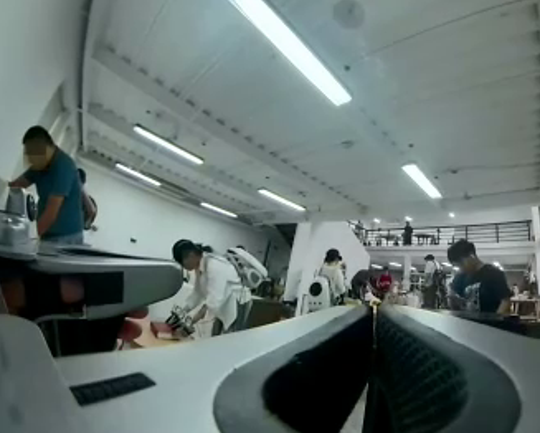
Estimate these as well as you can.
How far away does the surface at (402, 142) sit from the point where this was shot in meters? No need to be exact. 3.1
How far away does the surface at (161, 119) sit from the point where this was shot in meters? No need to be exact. 4.6
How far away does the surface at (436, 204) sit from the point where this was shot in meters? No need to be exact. 4.2
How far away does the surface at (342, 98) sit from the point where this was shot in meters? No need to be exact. 2.0
